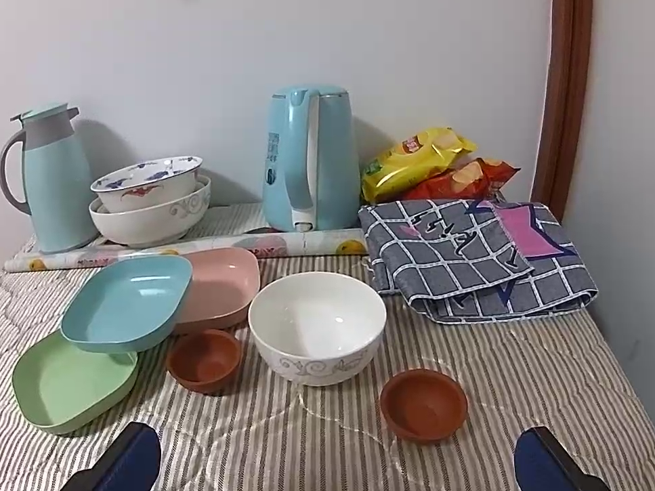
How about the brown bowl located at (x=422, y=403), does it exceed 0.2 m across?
no
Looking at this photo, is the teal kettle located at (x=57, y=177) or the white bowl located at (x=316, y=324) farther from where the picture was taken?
Farther: the teal kettle
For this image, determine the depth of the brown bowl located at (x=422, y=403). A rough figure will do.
About 0.35 m.
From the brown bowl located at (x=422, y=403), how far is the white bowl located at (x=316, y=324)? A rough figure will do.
Just about 0.13 m.
